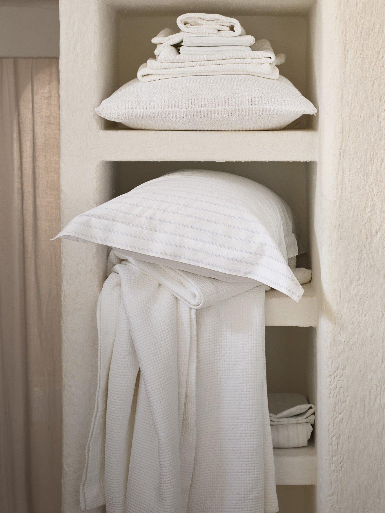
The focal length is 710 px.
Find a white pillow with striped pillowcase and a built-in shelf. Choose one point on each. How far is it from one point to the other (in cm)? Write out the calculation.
White pillow with striped pillowcase: pixel (201, 227), depth ≈ 152.9 cm
Built-in shelf: pixel (206, 145), depth ≈ 164.6 cm
Offset across the image ≈ 19.3 cm
Depth offset = 164.6 - 152.9 = 11.7 cm
Total distance = sqrt(offset across the image^2 + depth offset^2) = sqrt(19.3^2 + 11.7^2) = 22.6 cm
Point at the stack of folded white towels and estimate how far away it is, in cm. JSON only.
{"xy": [209, 51], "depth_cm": 163.9}
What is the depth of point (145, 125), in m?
1.649
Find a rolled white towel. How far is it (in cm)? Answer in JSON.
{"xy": [209, 24], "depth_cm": 164.7}
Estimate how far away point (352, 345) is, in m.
1.606
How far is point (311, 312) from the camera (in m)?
1.684
